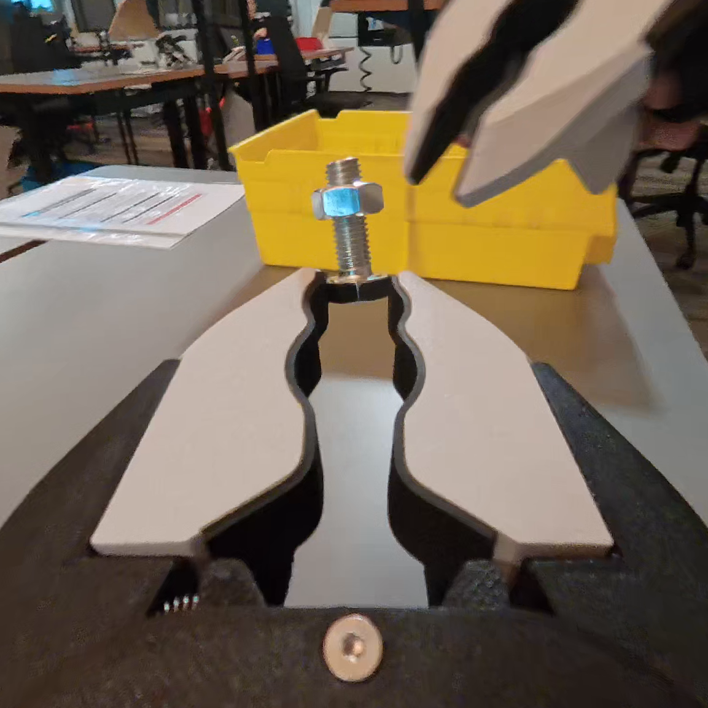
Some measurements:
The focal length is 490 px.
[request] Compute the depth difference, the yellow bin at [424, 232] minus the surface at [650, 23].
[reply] Roughly 26.7 cm farther from the camera.
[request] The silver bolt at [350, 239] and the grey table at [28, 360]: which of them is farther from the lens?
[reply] The grey table, by depth.
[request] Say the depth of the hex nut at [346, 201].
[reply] Approximately 12.0 cm.
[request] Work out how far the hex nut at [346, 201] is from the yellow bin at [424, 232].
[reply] They're about 27.2 cm apart.
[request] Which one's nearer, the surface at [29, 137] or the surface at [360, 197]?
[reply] The surface at [360, 197] is the nearer one.
